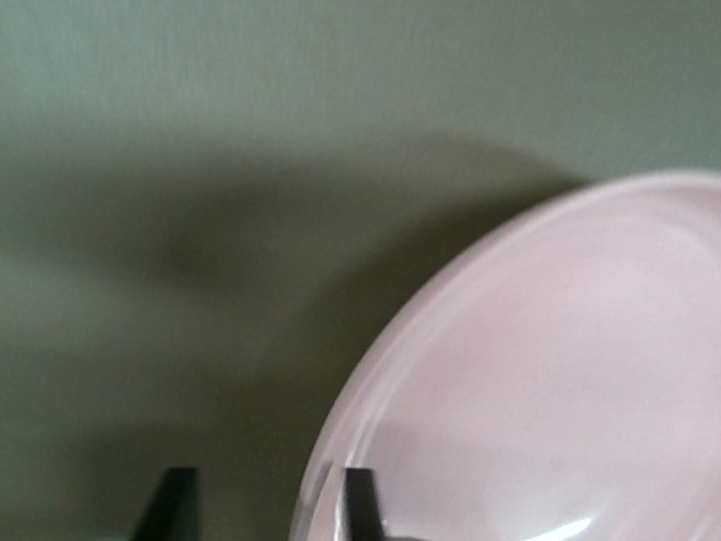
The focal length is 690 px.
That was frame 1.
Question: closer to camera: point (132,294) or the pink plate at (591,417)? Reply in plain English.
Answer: When point (132,294) and the pink plate at (591,417) are compared by distance to the camera, the closer is point (132,294).

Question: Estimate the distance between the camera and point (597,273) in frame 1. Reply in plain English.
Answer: The camera sees point (597,273) in frame 1 at a depth of 22.0 cm.

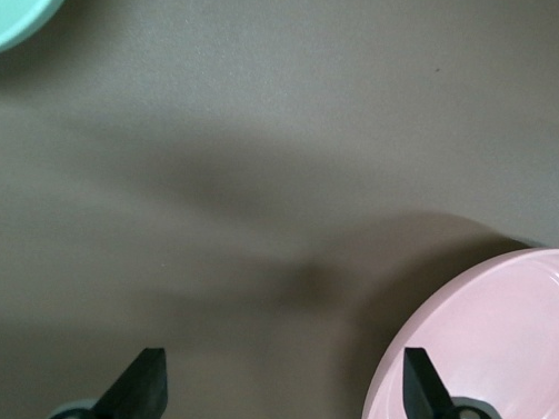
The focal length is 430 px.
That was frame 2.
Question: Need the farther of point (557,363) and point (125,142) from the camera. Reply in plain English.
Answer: As for point (557,363) and point (125,142), the farther away is point (557,363).

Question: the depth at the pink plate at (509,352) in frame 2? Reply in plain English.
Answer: Along the camera's viewing axis, the pink plate at (509,352) in frame 2 is 28.5 cm out.

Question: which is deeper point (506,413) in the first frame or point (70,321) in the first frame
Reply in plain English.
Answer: Of point (506,413) in the first frame and point (70,321) in the first frame, the camera is farther from point (506,413) in the first frame.

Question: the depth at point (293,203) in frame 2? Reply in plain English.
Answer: Measured from the camera, point (293,203) in frame 2 is 24.9 cm away.

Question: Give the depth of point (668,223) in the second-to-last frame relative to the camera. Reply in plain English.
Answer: From the look of it, point (668,223) in the second-to-last frame is 21.8 cm from the camera.

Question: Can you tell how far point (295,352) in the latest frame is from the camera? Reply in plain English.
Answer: The distance from the camera to point (295,352) in the latest frame is 27.2 cm.

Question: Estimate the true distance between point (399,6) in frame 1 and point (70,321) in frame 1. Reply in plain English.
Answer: The direct distance between point (399,6) in frame 1 and point (70,321) in frame 1 works out to 12.9 cm.

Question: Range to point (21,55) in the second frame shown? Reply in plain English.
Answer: The camera is separated from point (21,55) in the second frame shown by 21.1 cm.

